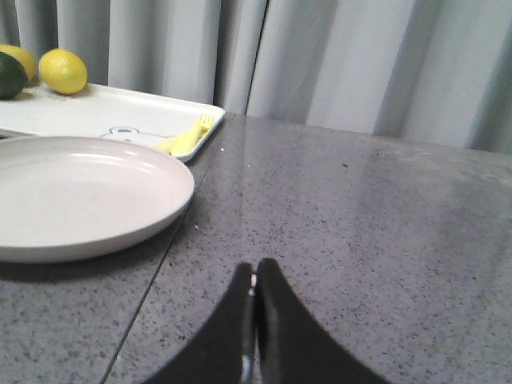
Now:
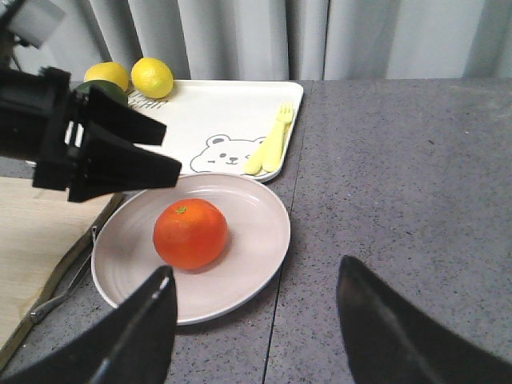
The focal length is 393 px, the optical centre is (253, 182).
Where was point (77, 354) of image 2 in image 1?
on the gripper
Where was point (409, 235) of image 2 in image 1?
[323, 223]
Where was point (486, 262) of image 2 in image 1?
[403, 251]
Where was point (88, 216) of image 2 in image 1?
out of view
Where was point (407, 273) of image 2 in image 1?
[321, 250]
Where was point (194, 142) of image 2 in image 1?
[96, 127]
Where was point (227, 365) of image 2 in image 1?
[75, 317]
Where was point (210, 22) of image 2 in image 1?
[139, 35]
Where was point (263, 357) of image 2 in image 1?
[131, 311]
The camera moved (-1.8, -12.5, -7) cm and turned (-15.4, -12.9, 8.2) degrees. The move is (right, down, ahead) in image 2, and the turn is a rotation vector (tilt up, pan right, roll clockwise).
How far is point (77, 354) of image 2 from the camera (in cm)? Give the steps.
In image 1: it moves with the camera, so can't triangulate
Depth by eye ≈ 7.1 cm
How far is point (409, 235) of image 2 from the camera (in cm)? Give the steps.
In image 1: (323, 223)
Lens distortion: small
Without the rotation = (323, 223) rotated by (15.4, 12.9, -8.2) degrees = (419, 98)
Parallax in y = 98 - 235 = -137 px
Pixels from centre = 98 - 182 = -84 px
Depth = (focal length × move down - pixels from centre × move ahead) / parallax = (393 × (-12.5) - (-84) × (-7)) / (-137) = (-4912.5 - 588) / (-137) = -5500.5 / (-137) = 40.1 cm
